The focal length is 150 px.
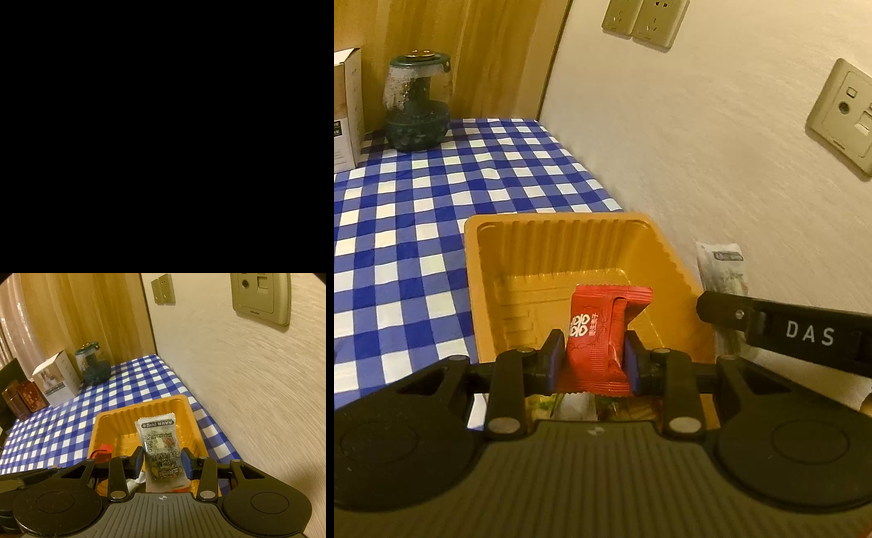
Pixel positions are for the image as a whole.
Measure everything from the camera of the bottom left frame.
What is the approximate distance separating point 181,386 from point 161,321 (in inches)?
9.57

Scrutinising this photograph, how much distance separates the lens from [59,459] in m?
0.344

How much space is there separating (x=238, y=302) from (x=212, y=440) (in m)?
0.263

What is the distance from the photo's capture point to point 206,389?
0.343 meters

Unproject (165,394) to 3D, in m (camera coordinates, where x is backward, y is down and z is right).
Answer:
(-0.455, -0.058, 0.012)

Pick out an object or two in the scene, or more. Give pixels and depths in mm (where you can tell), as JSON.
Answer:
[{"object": "wall", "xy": [255, 395], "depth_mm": 186}, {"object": "clear seaweed-style packet", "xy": [161, 446]}]

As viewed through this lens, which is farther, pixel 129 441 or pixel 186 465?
pixel 129 441

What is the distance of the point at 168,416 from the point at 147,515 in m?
0.108

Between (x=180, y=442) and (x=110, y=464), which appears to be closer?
(x=110, y=464)

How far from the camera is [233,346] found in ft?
0.628

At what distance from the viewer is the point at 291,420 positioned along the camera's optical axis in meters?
0.129

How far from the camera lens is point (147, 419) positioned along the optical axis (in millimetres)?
148

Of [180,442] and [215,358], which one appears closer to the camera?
[215,358]

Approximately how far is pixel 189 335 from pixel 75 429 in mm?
417

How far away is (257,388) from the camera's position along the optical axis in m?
0.176

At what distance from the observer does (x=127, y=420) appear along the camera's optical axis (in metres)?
0.348

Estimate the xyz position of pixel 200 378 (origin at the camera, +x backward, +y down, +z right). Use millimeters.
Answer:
(-349, -83, 94)

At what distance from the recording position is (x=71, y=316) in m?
0.455
